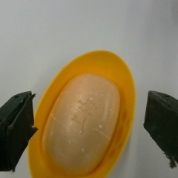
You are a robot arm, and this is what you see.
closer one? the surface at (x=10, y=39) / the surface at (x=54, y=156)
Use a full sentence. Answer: Of the surface at (x=10, y=39) and the surface at (x=54, y=156), the camera is closer to the surface at (x=54, y=156).
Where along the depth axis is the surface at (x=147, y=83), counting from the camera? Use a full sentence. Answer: Relative to the camera, the surface at (x=147, y=83) sits at a depth of 21.7 cm.
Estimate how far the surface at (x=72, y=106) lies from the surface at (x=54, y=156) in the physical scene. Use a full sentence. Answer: The direct distance between the surface at (x=54, y=156) and the surface at (x=72, y=106) works out to 4.5 cm.
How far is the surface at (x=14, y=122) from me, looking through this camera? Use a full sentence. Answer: In this image, the depth of the surface at (x=14, y=122) is roughly 6.8 cm.
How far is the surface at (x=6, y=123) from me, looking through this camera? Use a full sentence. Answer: In this image, the depth of the surface at (x=6, y=123) is roughly 6.5 cm.
